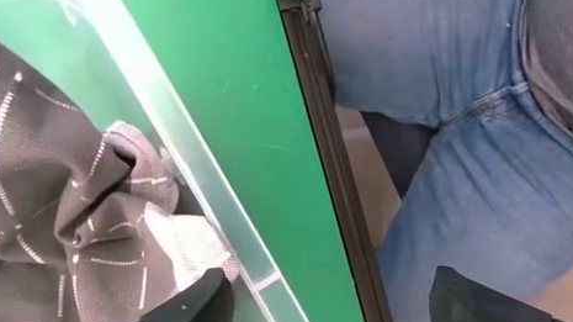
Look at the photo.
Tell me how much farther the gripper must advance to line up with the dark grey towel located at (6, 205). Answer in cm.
4.2 centimetres
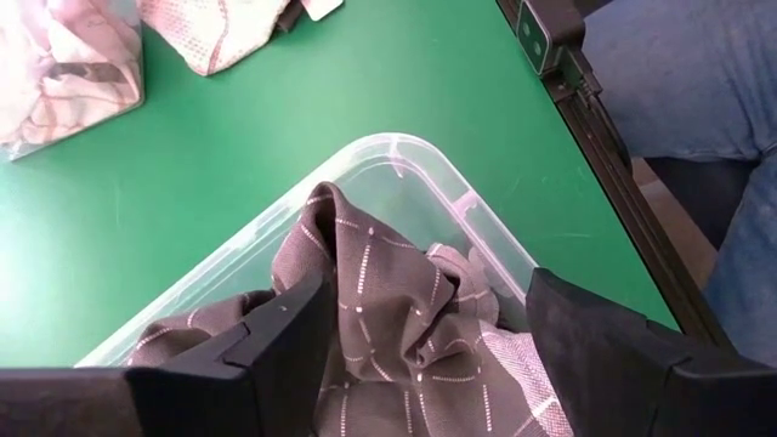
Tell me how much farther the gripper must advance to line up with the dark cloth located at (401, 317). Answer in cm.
4.8 centimetres
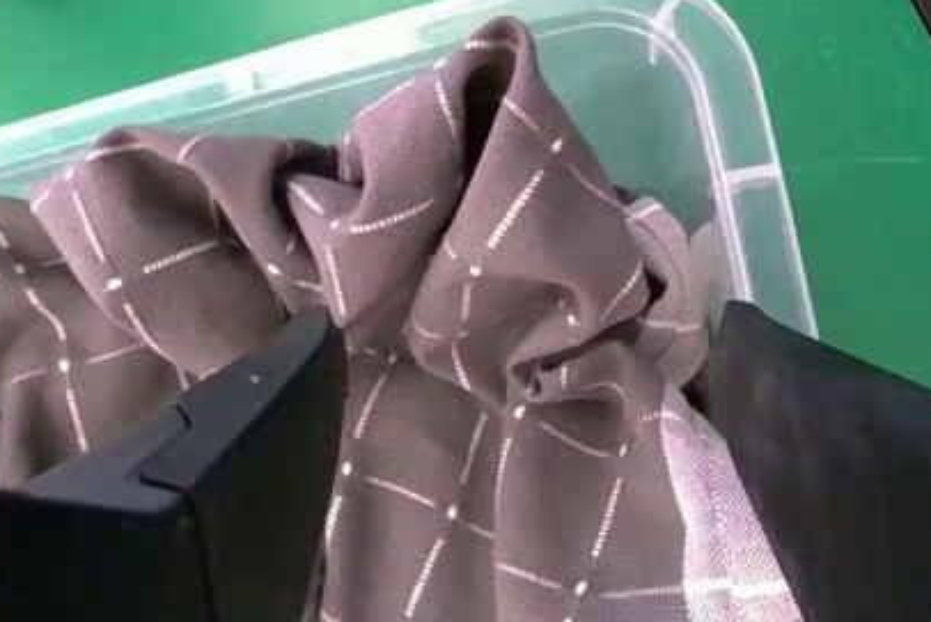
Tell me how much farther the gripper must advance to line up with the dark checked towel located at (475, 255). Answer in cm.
5.1 centimetres
